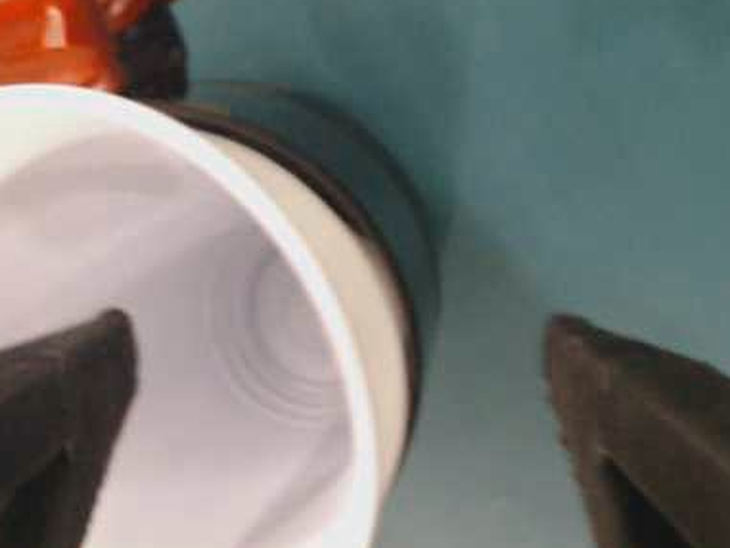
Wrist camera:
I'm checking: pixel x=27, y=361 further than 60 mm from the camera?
yes
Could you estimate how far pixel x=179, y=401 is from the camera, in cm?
approximately 19.9 cm
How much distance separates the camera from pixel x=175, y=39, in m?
approximately 0.193 m
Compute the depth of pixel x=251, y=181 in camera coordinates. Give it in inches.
approximately 5.2 in
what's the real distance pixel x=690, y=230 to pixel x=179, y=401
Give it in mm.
approximately 96 mm
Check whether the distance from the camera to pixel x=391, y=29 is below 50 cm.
yes
